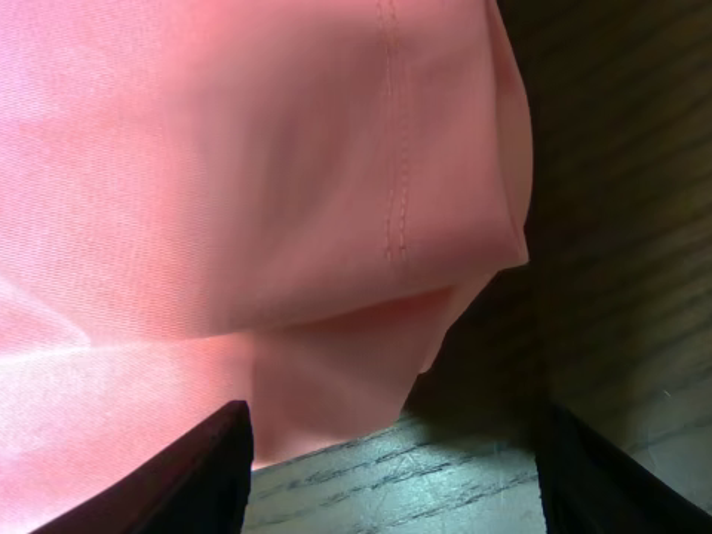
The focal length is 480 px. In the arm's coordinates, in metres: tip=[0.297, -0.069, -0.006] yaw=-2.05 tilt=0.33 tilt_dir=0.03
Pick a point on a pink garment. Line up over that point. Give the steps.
Pink garment: pixel (229, 169)
Where the gripper would land: (400, 423)
Offset right in the image ≈ -0.034 m
Offset up in the image ≈ 0.052 m
Image right, in the arm's axes = (cos(yaw), sin(yaw)) = (cos(-2.05), sin(-2.05)) = (-0.461, -0.887)
Image up, in the arm's axes = (-sin(yaw), cos(yaw)) = (0.887, -0.461)
Move = offset right * image right + offset up * image up = -0.034 * (-0.461, -0.887) + 0.052 * (0.887, -0.461) = (0.062, 0.006) m
Target = tip + move = (0.297, -0.069) + (0.062, 0.006) = (0.359, -0.063) m
Distance to move = sqrt(0.062^2 + 0.006^2) = 0.062 m
Already lined up (within 0.02 m)? 0.062 >= 0.02, so no
